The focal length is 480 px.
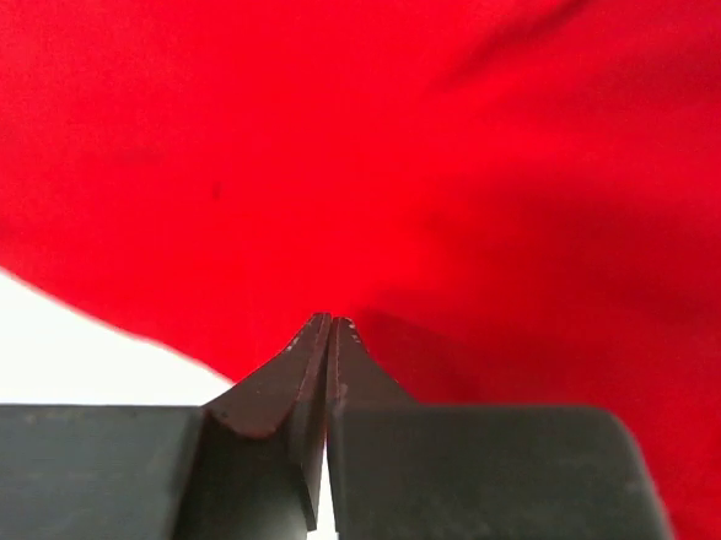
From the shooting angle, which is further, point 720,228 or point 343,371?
point 720,228

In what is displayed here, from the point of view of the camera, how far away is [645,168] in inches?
5.16

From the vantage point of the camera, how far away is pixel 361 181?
0.541ft

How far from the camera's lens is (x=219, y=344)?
0.217 meters

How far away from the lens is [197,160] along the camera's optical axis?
7.48 inches

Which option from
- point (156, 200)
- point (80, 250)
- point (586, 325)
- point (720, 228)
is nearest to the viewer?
point (720, 228)

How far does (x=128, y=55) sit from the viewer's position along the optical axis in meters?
0.189

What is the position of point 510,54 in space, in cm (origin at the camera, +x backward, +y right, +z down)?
(-13.6, 4.2, -6.0)

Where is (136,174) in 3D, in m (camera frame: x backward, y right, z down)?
(-0.206, -0.097, -0.041)

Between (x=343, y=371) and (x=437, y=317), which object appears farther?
(x=437, y=317)

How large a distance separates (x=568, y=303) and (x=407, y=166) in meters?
0.066

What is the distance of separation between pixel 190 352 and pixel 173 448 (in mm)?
209

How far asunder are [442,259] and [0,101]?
0.226m

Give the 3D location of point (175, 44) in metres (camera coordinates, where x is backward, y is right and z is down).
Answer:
(-0.179, -0.070, -0.085)

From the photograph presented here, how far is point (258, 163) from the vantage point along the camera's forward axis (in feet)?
0.587

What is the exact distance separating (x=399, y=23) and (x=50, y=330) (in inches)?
10.15

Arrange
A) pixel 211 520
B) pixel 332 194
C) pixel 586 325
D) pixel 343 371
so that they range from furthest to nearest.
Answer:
pixel 332 194, pixel 586 325, pixel 343 371, pixel 211 520

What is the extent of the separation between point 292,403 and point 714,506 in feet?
0.484

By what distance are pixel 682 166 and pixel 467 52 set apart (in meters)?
0.066

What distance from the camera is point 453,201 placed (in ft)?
0.507

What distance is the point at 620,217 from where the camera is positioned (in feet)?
0.449

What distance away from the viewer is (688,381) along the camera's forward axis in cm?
14.2

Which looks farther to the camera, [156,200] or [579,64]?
[156,200]
